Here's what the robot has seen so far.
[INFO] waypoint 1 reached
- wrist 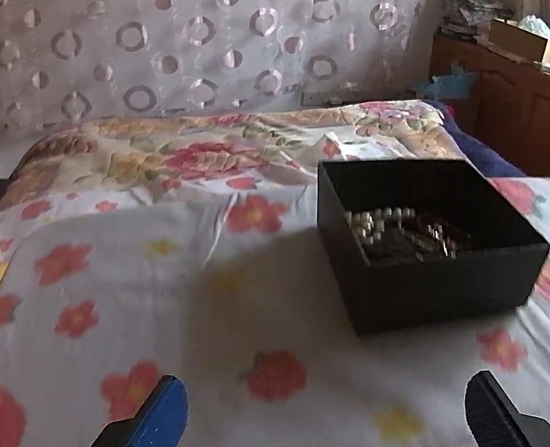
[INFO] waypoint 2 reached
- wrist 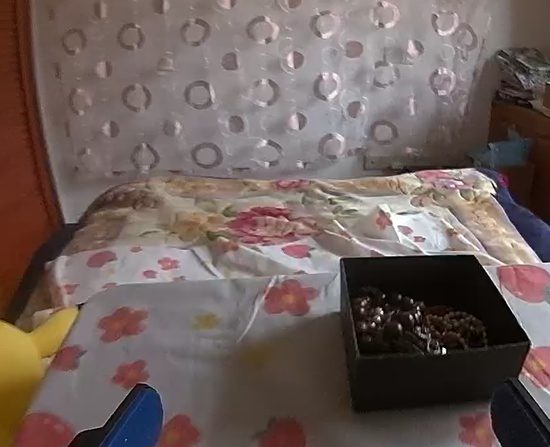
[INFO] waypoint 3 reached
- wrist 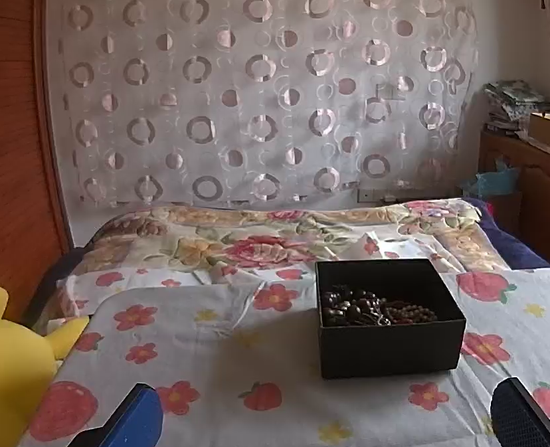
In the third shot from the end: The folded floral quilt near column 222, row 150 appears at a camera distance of 45 inches.
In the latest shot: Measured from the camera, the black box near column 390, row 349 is 13 inches away.
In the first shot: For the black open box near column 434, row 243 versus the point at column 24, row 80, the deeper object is the point at column 24, row 80.
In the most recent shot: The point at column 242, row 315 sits 18 inches from the camera.
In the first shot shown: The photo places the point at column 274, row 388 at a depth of 8 inches.
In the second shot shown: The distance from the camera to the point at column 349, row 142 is 83 inches.
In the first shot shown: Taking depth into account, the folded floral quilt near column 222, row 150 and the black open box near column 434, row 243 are 36 inches apart.
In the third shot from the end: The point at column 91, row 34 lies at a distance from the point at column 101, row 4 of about 6 inches.
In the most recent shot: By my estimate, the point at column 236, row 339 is 16 inches from the camera.
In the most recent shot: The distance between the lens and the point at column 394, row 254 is 46 inches.
